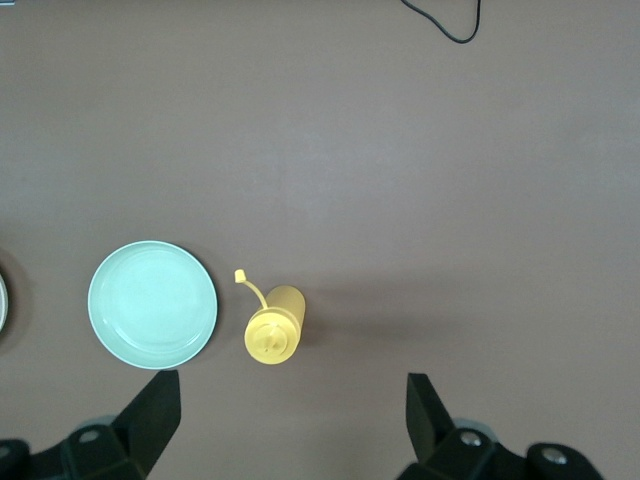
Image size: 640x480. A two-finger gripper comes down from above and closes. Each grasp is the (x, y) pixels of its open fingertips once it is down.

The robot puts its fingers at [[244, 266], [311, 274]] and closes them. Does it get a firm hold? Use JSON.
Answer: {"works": false, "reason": "off_balance"}

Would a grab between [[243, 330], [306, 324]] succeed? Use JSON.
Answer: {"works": true}

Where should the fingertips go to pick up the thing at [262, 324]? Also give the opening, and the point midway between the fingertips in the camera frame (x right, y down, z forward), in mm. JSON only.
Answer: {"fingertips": [[243, 308], [307, 310]], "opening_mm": 77, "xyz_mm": [-57, 81, 463]}

